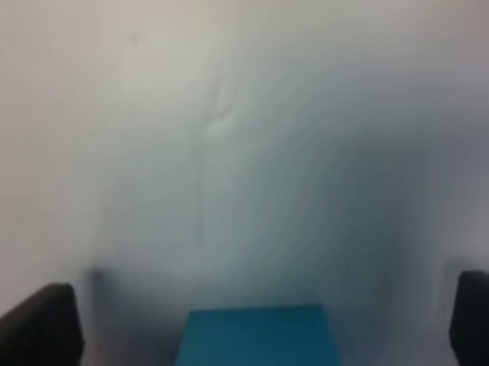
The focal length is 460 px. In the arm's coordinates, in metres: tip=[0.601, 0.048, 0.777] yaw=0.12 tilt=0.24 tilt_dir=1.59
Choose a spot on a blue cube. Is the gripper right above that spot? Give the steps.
Blue cube: at (258, 335)
Going straight down, the gripper lands at: (251, 278)
Offset right in the image ~ 0.001 m
Offset up in the image ~ -0.009 m
Image right, in the arm's axes = (cos(yaw), sin(yaw)) = (cos(0.12), sin(0.12)) = (0.993, 0.120)
Image up, in the arm's axes = (-sin(yaw), cos(yaw)) = (-0.120, 0.993)
Move = offset right * image right + offset up * image up = 0.001 * (0.993, 0.120) + (-0.009) * (-0.120, 0.993) = (0.002, -0.009) m
Target = tip + move = (0.601, 0.048) + (0.002, -0.009) = (0.603, 0.039) m
Distance to move = sqrt(0.002**2 + (-0.009)**2) = 0.009 m
Lined up (within 0.02 m)? 0.009 < 0.02, so yes
